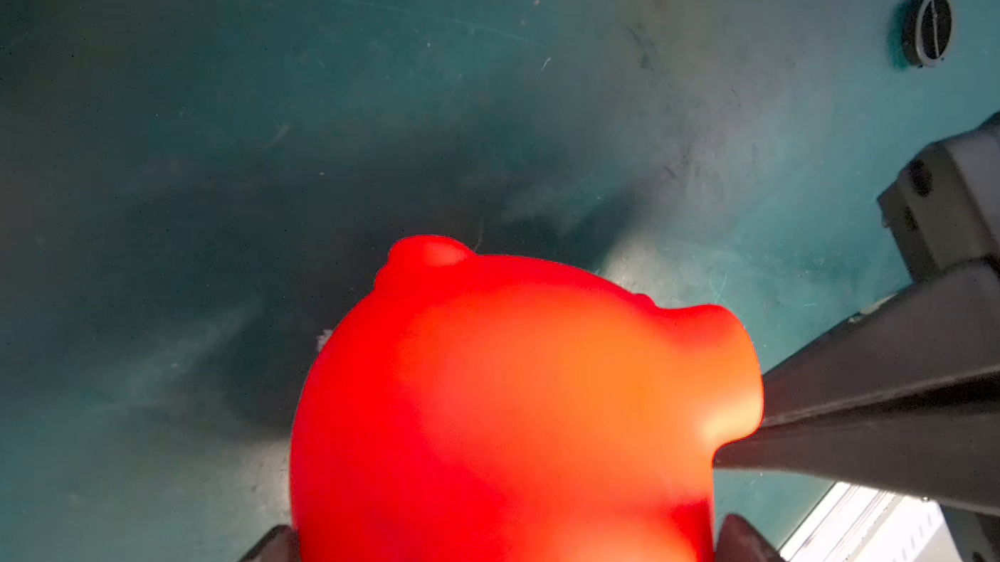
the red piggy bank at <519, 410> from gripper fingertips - 2 cm
